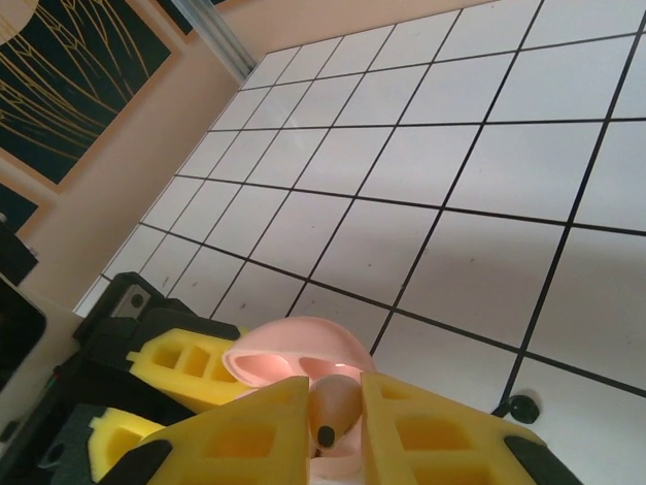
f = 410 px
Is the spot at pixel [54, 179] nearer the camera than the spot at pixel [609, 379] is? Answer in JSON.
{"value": false}

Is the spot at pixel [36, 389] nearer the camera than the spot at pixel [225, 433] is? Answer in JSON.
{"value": false}

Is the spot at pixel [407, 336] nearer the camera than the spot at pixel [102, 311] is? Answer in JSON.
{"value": false}

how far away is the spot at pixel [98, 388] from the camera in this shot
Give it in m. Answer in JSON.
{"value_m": 0.145}

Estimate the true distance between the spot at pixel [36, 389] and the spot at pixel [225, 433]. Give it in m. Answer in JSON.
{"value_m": 0.116}

